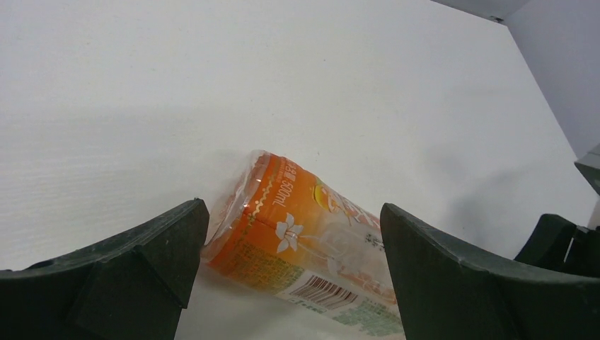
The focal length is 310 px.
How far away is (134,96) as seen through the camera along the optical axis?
186 millimetres

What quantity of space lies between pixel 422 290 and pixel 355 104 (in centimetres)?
21.5

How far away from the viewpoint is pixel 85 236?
150 mm

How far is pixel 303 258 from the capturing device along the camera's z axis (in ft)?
0.513

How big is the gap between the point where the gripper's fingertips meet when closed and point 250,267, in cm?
3.7

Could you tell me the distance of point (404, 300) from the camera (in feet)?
0.375

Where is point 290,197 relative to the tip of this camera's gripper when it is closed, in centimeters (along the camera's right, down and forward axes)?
(-0.2, -0.5, 0.6)

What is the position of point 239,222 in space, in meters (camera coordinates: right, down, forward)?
(-0.030, 0.022, 0.143)

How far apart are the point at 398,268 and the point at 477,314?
0.185 feet

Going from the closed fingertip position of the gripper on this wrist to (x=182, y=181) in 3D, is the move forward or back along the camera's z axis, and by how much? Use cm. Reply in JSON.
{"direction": "forward", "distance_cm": 3.3}

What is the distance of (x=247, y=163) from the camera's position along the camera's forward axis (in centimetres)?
20.9

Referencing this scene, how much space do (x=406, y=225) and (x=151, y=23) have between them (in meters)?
0.212

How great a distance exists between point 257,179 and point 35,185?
0.107 metres

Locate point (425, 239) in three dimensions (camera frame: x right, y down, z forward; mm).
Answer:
(37, 20, 94)

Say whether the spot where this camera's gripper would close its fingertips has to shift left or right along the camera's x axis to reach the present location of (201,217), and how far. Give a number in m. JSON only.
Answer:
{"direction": "left", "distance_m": 0.042}

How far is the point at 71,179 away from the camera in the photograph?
0.155m

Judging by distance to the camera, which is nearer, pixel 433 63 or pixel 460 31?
pixel 433 63

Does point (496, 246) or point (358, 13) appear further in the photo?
point (358, 13)

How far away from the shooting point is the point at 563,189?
1.477ft

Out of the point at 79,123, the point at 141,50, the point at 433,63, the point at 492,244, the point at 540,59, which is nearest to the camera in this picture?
the point at 79,123

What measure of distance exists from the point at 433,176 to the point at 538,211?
0.646ft

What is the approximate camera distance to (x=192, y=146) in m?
0.194

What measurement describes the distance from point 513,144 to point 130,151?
0.460m

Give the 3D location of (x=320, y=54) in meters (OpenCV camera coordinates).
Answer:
(0.015, -0.111, 0.286)

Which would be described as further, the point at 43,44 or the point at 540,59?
the point at 540,59

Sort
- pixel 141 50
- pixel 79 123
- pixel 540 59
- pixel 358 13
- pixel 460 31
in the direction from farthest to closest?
pixel 540 59
pixel 460 31
pixel 358 13
pixel 141 50
pixel 79 123

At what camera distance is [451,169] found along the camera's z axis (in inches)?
12.80
